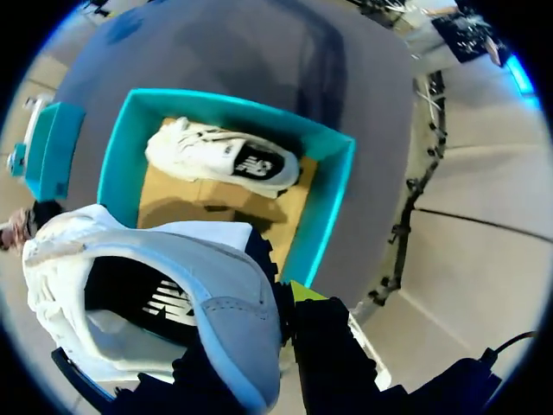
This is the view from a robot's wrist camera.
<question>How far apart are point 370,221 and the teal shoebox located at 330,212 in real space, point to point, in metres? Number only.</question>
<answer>0.21</answer>
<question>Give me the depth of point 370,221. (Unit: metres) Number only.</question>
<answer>0.38</answer>
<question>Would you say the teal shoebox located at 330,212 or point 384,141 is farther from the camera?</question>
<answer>point 384,141</answer>
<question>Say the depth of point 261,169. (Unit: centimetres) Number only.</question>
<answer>30</answer>
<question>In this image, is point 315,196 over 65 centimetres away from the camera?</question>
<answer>No</answer>
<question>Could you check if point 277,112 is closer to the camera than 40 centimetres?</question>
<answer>Yes</answer>
